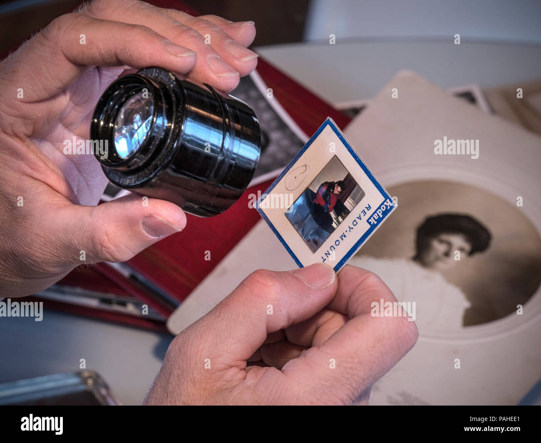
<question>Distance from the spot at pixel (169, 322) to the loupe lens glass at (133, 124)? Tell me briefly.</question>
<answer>They're about 129 mm apart.</answer>
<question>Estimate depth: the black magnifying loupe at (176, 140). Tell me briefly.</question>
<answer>306 mm, roughly.</answer>
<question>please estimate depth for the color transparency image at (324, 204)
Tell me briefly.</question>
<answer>Looks like 338 mm.</answer>
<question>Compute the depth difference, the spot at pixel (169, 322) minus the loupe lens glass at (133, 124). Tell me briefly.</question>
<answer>The spot at pixel (169, 322) is 83 mm farther back.</answer>
